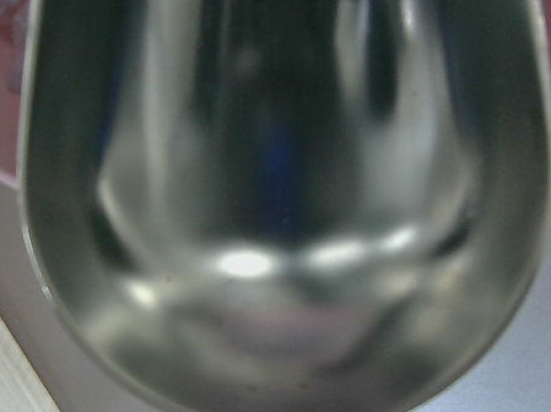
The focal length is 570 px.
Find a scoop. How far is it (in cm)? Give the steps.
Pixel: (287, 172)
Edge pixels: (36, 264), (538, 264)
Span in pixels = 538 − 36 = 502 px
Real span ≈ 11.0 cm
Depth = focal length × real span ÷ span in pixels = 570 × 11.0 ÷ 502 = 12.5 cm
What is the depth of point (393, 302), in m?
0.123
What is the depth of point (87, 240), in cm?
11.7
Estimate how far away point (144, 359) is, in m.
0.119
